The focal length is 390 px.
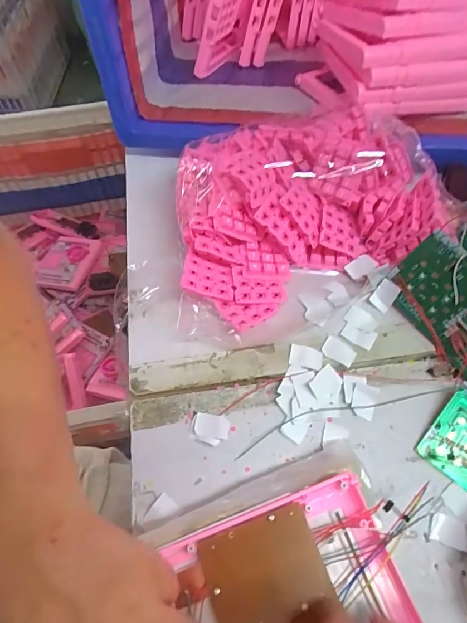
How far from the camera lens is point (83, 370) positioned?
33.86 inches

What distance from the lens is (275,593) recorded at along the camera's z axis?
0.792 ft

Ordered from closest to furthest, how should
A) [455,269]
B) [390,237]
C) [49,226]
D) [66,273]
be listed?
[455,269] → [390,237] → [66,273] → [49,226]

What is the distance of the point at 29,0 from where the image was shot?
143.3 cm

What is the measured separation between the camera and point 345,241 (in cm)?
40.1

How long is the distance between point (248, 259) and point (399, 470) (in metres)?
0.227

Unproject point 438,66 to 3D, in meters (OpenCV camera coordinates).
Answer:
(0.223, -0.266, 0.426)

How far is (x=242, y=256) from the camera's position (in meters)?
0.391

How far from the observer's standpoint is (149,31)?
492 millimetres

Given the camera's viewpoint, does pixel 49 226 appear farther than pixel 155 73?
Yes

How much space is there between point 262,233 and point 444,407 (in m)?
0.226

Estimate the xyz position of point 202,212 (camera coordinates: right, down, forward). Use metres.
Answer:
(-0.031, -0.097, 0.381)

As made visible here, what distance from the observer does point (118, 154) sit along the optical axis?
1.110 meters

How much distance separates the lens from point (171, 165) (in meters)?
0.504

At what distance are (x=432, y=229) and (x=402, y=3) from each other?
9.31 inches

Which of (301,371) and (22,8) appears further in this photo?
(22,8)

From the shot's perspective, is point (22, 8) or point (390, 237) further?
point (22, 8)

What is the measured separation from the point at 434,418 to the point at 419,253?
0.146 m

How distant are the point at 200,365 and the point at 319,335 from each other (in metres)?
0.114

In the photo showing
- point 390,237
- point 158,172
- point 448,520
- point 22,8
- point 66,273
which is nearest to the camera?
point 448,520

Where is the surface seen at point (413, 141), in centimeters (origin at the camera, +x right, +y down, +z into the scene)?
(18.1, -17.0, 39.3)

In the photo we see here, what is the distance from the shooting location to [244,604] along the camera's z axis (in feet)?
0.790

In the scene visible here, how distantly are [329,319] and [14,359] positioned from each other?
26.3 centimetres
